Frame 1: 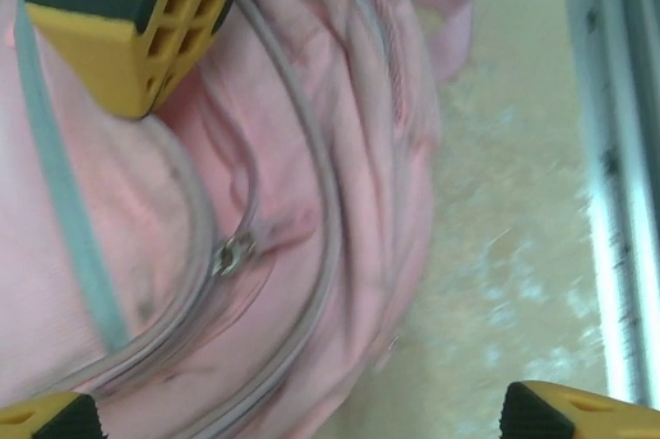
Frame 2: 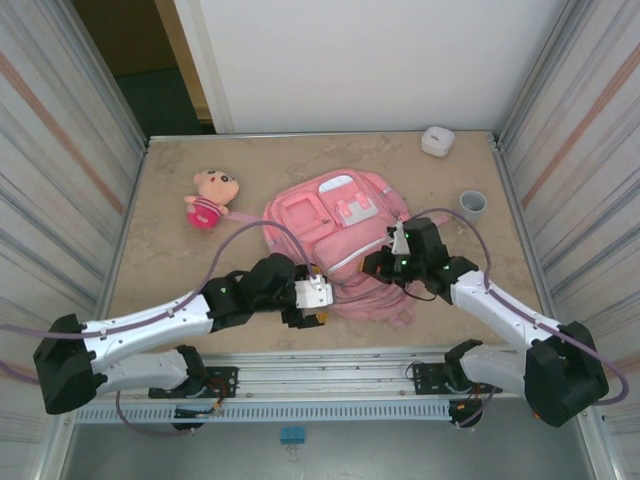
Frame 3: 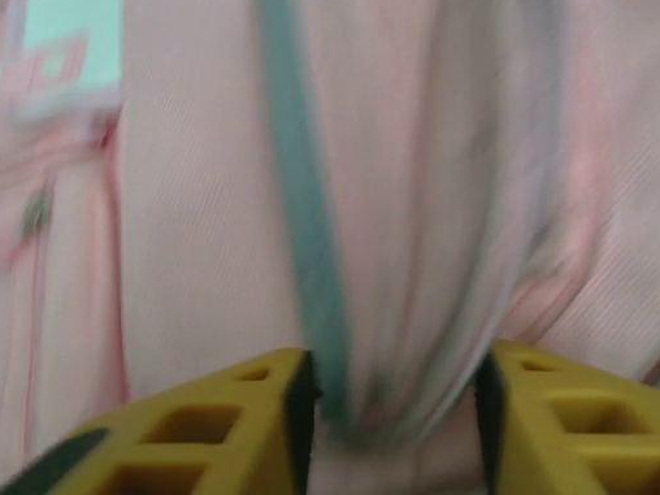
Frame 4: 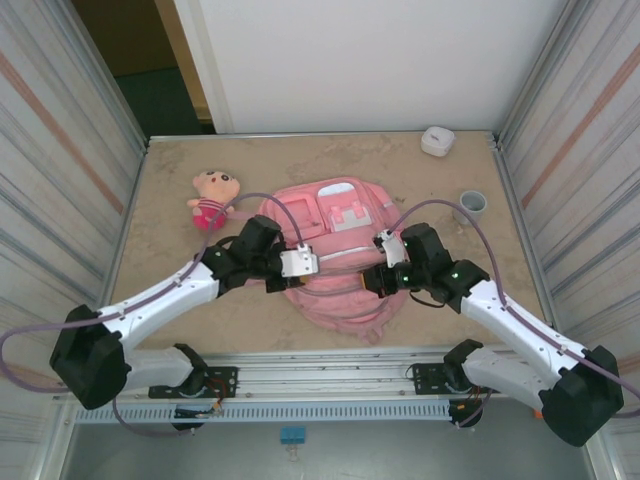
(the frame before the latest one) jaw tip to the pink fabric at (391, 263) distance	30 mm.
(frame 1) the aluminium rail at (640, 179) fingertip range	200 mm.
